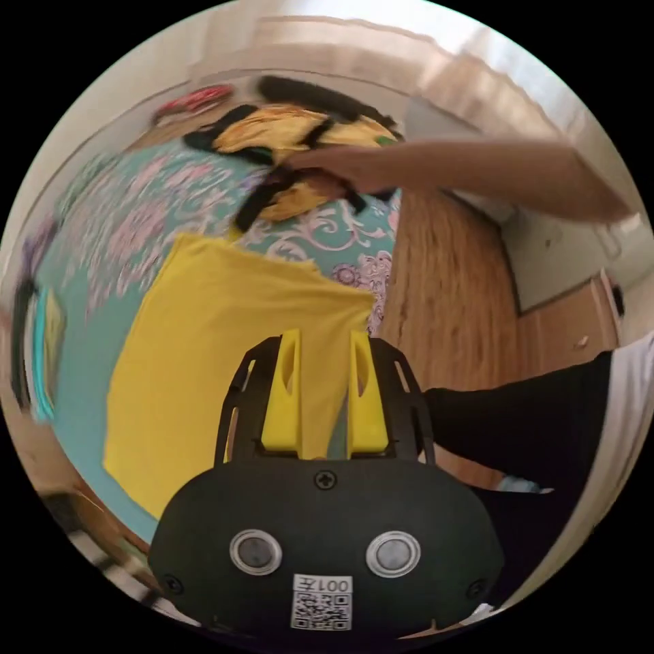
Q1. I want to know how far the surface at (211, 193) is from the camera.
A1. roughly 30.9 centimeters

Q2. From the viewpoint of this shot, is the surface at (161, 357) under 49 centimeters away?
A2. yes

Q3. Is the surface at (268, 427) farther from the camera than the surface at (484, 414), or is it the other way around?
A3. the surface at (484, 414)

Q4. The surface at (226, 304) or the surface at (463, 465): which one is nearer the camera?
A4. the surface at (226, 304)

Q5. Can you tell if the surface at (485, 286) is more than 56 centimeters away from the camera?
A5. yes

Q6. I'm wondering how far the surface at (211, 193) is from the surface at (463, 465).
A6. roughly 156.7 centimeters

